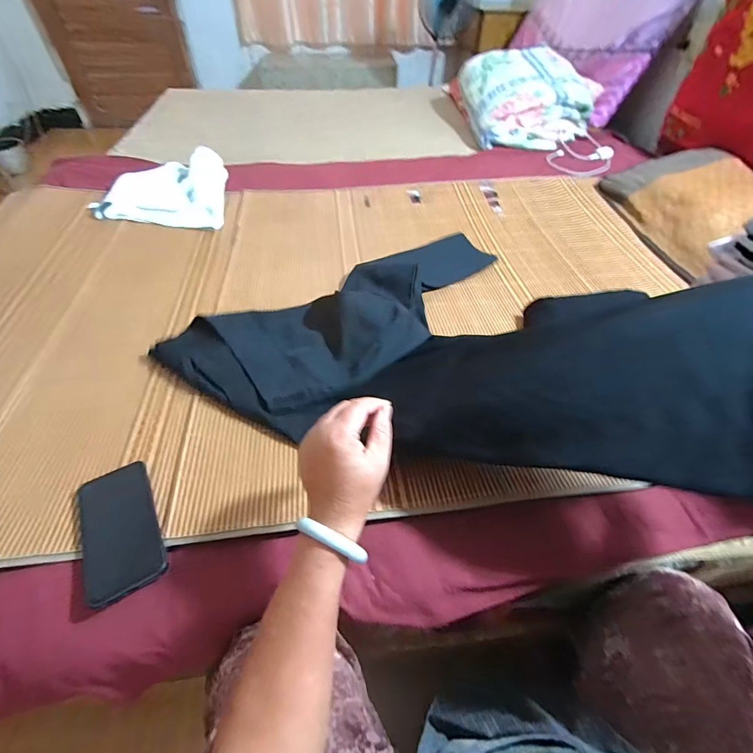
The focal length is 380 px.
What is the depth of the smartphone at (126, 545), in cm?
44.3
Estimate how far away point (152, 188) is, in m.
0.97
